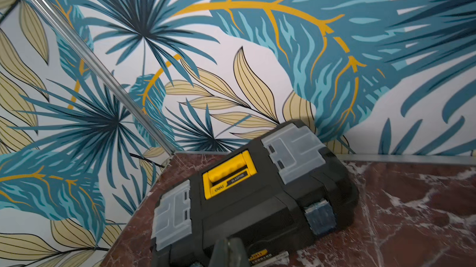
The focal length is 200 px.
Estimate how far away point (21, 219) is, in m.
0.590
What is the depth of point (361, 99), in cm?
44.8
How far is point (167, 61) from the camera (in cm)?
61.1
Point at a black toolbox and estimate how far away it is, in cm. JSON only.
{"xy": [277, 195], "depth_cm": 34.8}
